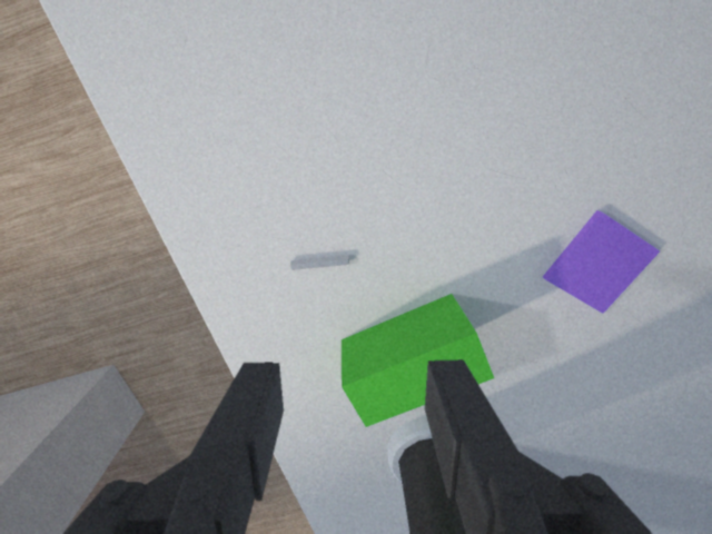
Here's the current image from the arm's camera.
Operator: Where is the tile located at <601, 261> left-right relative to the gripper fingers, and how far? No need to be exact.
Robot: right: 9 inches
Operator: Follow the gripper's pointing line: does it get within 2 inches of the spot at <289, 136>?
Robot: no
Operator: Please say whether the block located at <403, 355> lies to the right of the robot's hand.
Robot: yes
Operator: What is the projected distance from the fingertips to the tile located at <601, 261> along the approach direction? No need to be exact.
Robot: around 8 inches
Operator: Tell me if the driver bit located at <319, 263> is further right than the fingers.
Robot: no
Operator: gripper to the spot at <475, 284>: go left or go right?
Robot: right
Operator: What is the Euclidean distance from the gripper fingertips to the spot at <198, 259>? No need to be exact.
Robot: around 10 inches
